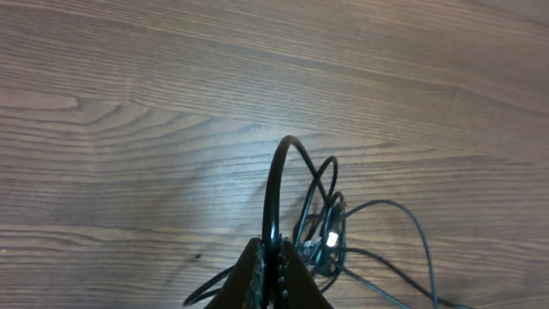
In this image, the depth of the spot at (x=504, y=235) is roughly 40.3 cm.
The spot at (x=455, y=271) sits 37.0 cm from the camera.
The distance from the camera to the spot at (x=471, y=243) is 38.4 cm.
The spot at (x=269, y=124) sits 32.6 cm from the camera.
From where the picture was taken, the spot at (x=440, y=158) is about 38.9 cm away.
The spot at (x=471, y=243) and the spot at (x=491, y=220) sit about 5.3 cm from each other.
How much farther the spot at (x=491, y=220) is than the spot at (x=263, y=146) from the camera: 8.0 cm.
